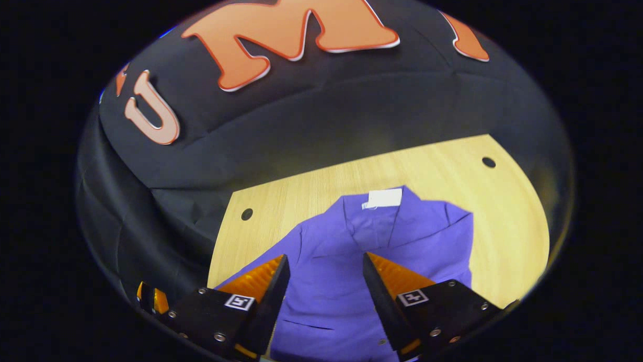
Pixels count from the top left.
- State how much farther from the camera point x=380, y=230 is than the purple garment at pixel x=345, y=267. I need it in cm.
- Relative to the purple garment at pixel x=345, y=267, point x=380, y=230 is further back by 4.8 centimetres.
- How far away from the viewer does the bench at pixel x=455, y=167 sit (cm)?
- From where the picture was taken, the bench at pixel x=455, y=167 is about 38.5 centimetres away.
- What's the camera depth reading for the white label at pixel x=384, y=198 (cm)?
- The z-distance from the camera to the white label at pixel x=384, y=198 is 39.5 centimetres.
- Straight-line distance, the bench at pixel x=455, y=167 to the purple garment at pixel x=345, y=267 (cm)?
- A straight line from the bench at pixel x=455, y=167 to the purple garment at pixel x=345, y=267 would be 43.9 centimetres long.
